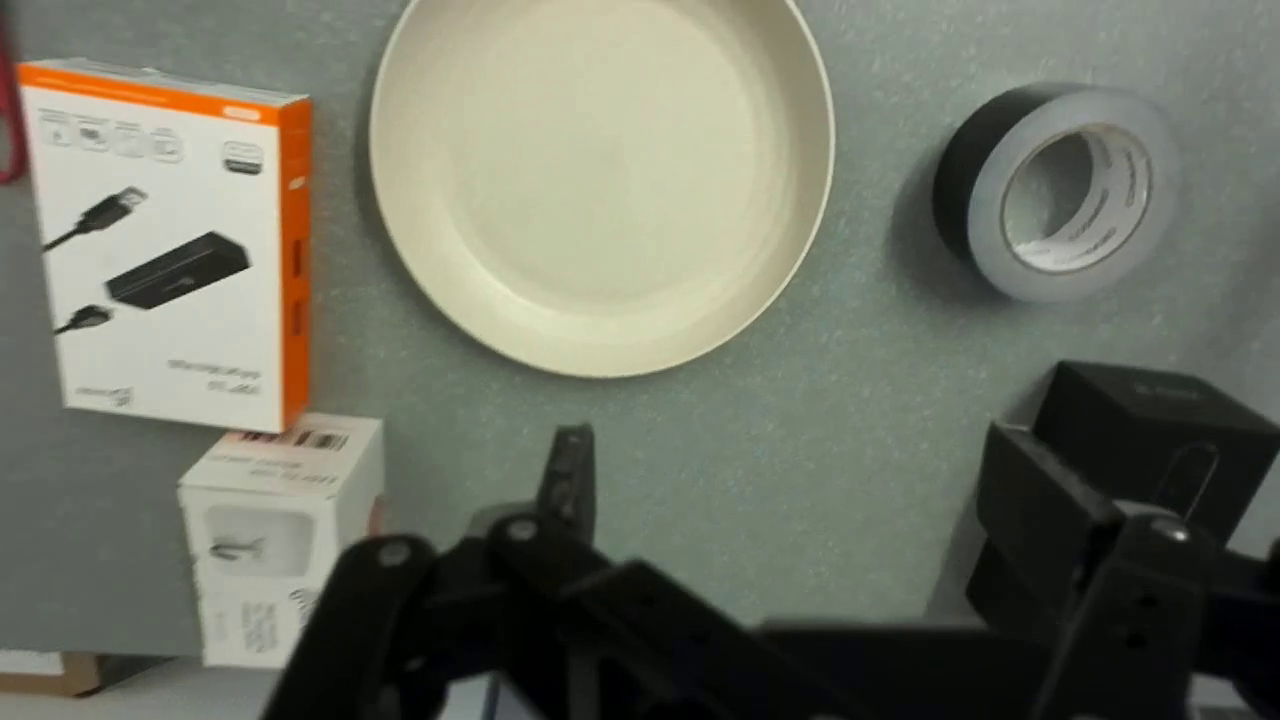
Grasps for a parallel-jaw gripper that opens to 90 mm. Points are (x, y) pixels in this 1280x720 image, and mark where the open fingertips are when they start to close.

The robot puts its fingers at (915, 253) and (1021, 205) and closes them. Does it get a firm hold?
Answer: Yes

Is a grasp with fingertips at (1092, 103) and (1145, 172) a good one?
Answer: No

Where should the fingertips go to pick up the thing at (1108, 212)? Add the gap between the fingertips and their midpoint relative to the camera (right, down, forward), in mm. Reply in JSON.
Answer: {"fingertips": [[977, 295], [1017, 228]], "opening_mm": 45, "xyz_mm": [215, -61, 447]}

